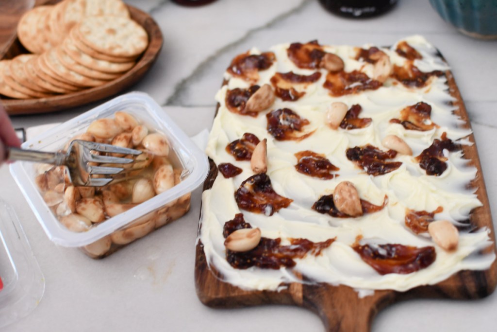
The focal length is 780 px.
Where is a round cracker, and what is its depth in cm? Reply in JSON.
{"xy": [113, 36], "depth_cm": 70.0}
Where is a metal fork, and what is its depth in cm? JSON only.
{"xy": [80, 161], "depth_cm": 53.8}
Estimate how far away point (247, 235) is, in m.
0.529
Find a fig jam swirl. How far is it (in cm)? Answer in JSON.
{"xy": [270, 249], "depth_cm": 53.2}
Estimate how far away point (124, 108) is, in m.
0.621
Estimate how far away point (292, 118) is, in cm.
62.5
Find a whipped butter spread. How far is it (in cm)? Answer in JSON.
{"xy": [368, 187], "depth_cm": 56.4}
